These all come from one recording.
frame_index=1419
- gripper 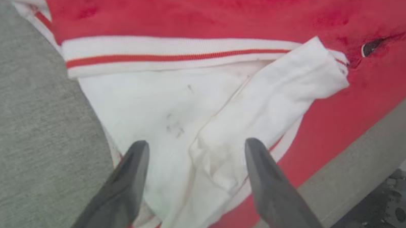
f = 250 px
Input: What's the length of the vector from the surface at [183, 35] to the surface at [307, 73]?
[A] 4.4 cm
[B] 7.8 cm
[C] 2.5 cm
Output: [B] 7.8 cm
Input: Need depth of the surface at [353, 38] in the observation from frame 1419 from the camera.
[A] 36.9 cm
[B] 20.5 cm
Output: [B] 20.5 cm
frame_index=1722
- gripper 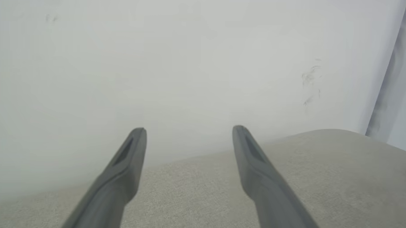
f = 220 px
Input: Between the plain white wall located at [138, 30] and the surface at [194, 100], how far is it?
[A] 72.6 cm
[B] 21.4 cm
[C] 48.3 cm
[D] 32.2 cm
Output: [B] 21.4 cm
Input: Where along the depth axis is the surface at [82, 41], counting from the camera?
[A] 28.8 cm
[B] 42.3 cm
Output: [B] 42.3 cm
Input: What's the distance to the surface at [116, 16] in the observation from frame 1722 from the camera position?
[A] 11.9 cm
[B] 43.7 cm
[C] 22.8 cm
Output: [B] 43.7 cm
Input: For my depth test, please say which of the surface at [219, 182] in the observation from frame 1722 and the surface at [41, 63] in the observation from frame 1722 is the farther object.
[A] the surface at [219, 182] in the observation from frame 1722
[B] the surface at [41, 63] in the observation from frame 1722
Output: [B] the surface at [41, 63] in the observation from frame 1722
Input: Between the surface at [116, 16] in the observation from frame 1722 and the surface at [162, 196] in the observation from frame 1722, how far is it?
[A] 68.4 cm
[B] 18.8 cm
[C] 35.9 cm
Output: [C] 35.9 cm
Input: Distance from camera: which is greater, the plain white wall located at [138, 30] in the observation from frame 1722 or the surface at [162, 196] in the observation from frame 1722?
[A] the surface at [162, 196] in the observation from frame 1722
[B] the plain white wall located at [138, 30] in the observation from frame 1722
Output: [B] the plain white wall located at [138, 30] in the observation from frame 1722
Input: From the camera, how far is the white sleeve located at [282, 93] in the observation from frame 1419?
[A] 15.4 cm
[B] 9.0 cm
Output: [A] 15.4 cm
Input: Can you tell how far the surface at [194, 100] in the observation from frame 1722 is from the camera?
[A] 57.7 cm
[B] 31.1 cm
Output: [A] 57.7 cm
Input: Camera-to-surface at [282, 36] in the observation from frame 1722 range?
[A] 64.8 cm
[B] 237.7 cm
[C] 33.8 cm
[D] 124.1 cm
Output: [A] 64.8 cm
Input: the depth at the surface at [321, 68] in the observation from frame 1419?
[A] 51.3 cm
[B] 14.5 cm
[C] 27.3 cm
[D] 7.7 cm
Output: [B] 14.5 cm
